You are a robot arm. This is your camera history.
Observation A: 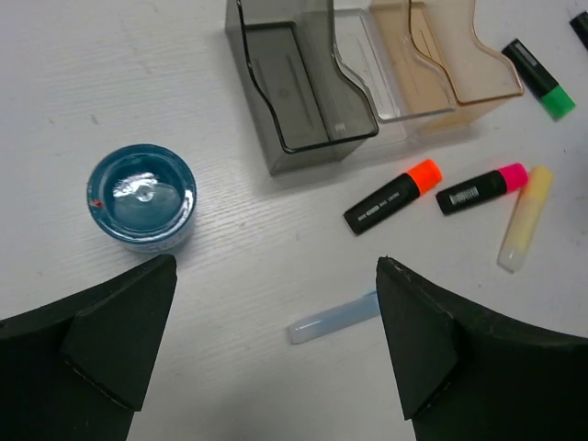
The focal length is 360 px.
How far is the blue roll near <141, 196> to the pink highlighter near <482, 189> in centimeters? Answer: 31.4
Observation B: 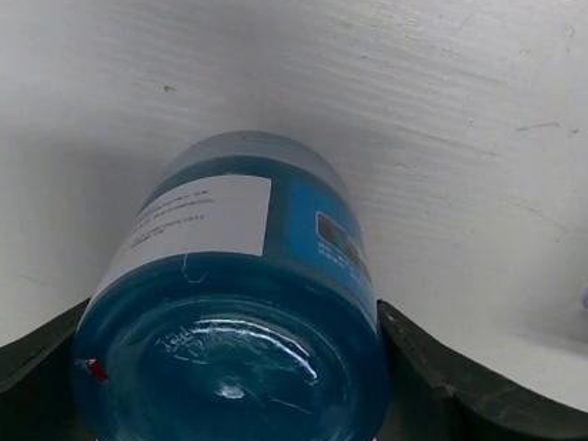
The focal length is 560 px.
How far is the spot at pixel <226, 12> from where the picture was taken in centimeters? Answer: 14.3
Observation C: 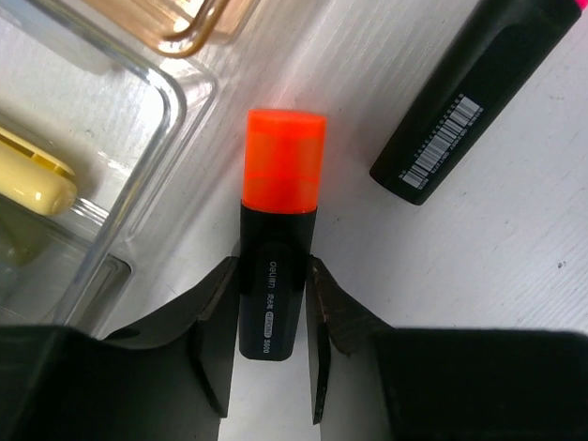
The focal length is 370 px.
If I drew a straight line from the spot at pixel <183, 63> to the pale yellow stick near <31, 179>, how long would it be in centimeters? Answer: 6.1
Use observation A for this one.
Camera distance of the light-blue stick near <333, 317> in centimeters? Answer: 30.3
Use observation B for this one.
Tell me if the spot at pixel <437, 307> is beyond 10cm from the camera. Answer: yep
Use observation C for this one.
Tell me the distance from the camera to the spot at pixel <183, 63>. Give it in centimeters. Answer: 12.1
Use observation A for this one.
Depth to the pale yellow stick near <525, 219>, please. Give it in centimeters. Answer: 36.2
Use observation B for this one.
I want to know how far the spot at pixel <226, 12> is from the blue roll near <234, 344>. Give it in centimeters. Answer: 8.6
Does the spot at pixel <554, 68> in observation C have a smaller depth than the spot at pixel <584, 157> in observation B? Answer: yep
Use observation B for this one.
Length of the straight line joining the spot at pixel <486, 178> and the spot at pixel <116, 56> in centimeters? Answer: 10.8
